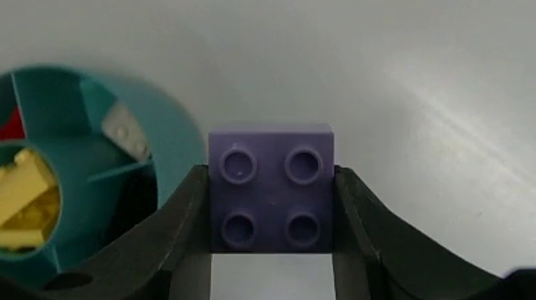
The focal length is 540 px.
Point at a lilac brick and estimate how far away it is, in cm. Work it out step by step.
Pixel: (270, 169)
Edge pixels: (271, 124), (271, 252)
Apparent span = 252 − 124 = 128 px
Real span ≈ 3.2 cm
Distance = focal length × real span ÷ apparent span = 540 × 3.2 ÷ 128 = 13.5 cm
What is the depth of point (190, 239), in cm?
9.7
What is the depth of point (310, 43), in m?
0.366
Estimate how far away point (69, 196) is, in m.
0.275
